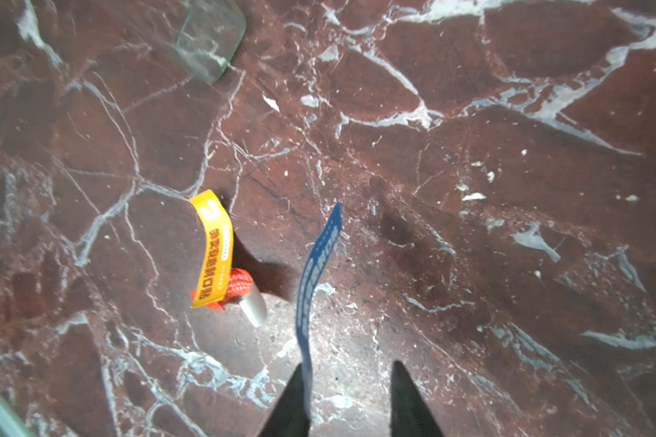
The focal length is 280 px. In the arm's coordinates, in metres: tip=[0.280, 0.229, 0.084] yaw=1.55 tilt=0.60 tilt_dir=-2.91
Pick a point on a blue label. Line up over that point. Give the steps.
Blue label: at (326, 241)
Spot straight below the gripper: (369, 324)
Error right in the image ≈ -0.027 m
Error up in the image ≈ 0.047 m
Image right, in the arm's axes = (cos(yaw), sin(yaw)) = (cos(1.55), sin(1.55)) = (0.021, 1.000)
Image up, in the arm's axes = (-sin(yaw), cos(yaw)) = (-1.000, 0.021)
Move = error right · image right + error up · image up = -0.027 · (0.021, 1.000) + 0.047 · (-1.000, 0.021) = (-0.048, -0.026) m
Goal = tip + move = (0.280, 0.229) + (-0.048, -0.026) = (0.232, 0.203) m
Distance to move = √((-0.048)² + (-0.026)²) = 0.055 m
Lined up before the move (within 0.02 m)? 0.055 ≥ 0.02, so no
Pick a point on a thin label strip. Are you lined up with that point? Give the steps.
Thin label strip: at (214, 275)
Spot straight below the gripper: (369, 324)
Error right in the image ≈ -0.095 m
Error up in the image ≈ 0.026 m
Image right, in the arm's axes = (cos(yaw), sin(yaw)) = (cos(1.55), sin(1.55)) = (0.021, 1.000)
Image up, in the arm's axes = (-sin(yaw), cos(yaw)) = (-1.000, 0.021)
Move = error right · image right + error up · image up = -0.095 · (0.021, 1.000) + 0.026 · (-1.000, 0.021) = (-0.028, -0.094) m
Goal = tip + move = (0.280, 0.229) + (-0.028, -0.094) = (0.252, 0.135) m
Distance to move = √((-0.028)² + (-0.094)²) = 0.098 m
Lined up (within 0.02 m)? 0.098 ≥ 0.02, so no
